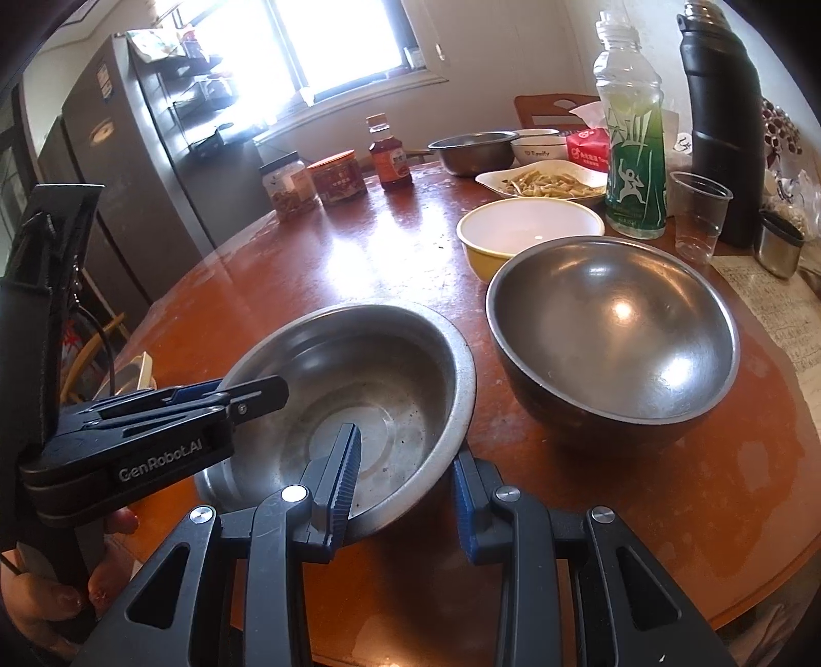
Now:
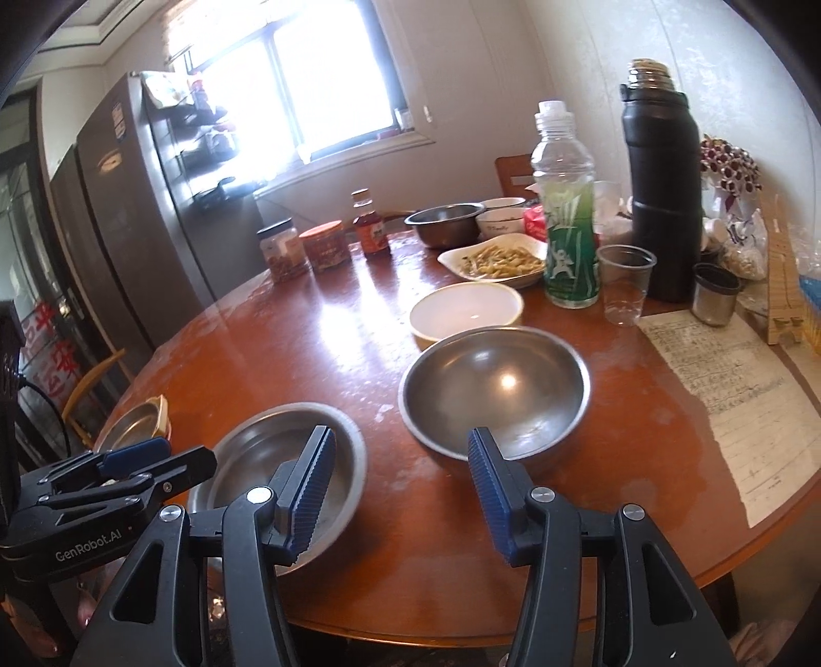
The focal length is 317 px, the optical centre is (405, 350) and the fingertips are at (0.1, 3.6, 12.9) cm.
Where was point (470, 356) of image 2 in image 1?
[567, 273]
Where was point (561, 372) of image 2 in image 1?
[688, 301]
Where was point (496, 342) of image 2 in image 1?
[598, 257]
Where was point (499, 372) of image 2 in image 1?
[606, 296]
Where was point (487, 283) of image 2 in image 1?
[546, 199]
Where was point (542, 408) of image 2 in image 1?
[666, 347]
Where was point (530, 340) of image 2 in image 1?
[641, 257]
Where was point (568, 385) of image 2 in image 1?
[700, 319]
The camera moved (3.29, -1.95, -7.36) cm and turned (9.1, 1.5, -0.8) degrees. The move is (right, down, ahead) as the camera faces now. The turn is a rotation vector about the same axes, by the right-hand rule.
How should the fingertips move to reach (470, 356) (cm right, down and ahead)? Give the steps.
Match in image 1: (567, 273)
Lens distortion: too large to triangulate
Depth ≈ 22.8 cm
Right of the camera = (x − centre x) × depth / focal length = (470 − 405) × 22.8 / 317 = 4.7 cm
Down from the camera = (y − centre y) × depth / focal length = (356 − 350) × 22.8 / 317 = 0.4 cm
From the fingertips = (right, down, depth) − fingertips = (4.7, 0.4, 22.8) − (0.1, 3.6, 12.9) = (4.6, -3.2, 9.9) cm
Between the fingers? no
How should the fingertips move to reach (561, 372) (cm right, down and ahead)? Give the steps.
Match in image 1: (688, 301)
Lens distortion: too large to triangulate
Depth ≈ 18.7 cm
Right of the camera ≈ 10.1 cm
Down from the camera ≈ 1.4 cm
From the fingertips = (right, down, depth) − fingertips = (10.1, 1.4, 18.7) − (0.1, 3.6, 12.9) = (10.0, -2.2, 5.8) cm
Between the fingers? no
